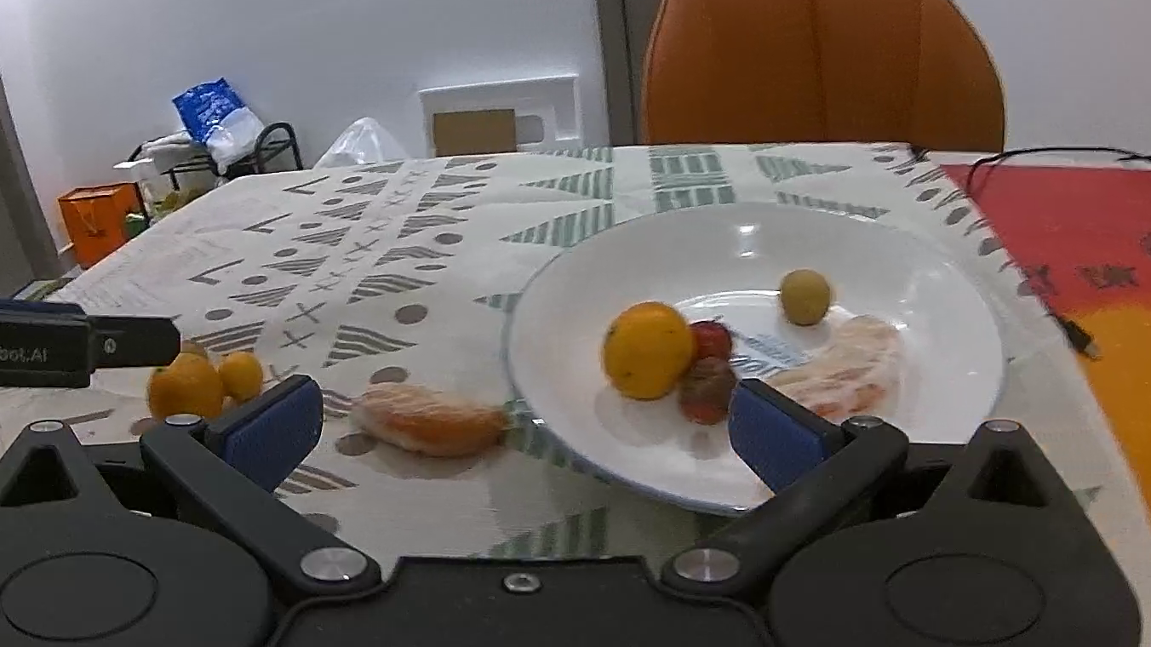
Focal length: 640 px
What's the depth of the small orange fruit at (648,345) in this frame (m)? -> 0.236 meters
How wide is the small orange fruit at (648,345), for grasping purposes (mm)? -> 34 millimeters
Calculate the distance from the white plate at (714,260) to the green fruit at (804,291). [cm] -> 5.4 centimeters
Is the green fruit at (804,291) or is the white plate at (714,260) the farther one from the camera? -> The white plate
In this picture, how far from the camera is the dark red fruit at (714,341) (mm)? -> 250 millimeters
